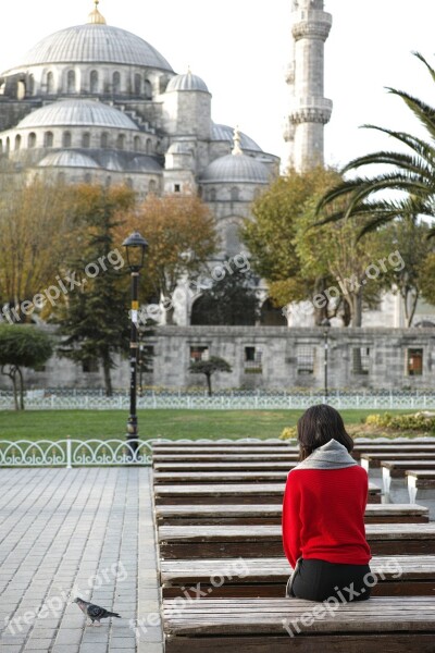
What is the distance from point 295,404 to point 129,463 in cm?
1588

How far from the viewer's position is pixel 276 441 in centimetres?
1427

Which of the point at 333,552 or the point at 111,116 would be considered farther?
the point at 111,116

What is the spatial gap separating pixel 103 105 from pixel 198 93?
7490 mm

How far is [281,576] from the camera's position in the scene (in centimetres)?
561

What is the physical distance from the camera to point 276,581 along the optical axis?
5.62 meters

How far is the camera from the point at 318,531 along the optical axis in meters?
5.06

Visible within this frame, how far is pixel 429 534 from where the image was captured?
21.8 ft

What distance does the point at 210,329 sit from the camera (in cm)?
4291

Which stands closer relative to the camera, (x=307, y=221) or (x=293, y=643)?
(x=293, y=643)

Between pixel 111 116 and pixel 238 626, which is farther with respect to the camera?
pixel 111 116

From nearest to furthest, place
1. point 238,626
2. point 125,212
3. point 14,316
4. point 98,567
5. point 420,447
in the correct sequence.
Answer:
point 238,626 < point 98,567 < point 420,447 < point 14,316 < point 125,212

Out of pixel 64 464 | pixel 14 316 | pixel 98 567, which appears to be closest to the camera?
pixel 98 567

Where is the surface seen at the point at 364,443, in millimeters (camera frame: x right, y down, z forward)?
(1805, 1432, 13039)

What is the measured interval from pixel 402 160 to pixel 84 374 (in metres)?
26.0

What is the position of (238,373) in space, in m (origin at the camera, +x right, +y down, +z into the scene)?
(0.84, 1.87, 42.19)

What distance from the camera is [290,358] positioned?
42.7 meters

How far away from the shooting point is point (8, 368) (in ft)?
127

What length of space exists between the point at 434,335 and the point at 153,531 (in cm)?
3384

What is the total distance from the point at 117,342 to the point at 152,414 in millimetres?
7735

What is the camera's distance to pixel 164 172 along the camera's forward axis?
71250mm

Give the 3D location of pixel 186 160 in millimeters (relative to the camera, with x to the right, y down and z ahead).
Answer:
(-2080, -11131, 71438)

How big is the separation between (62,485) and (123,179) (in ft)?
188
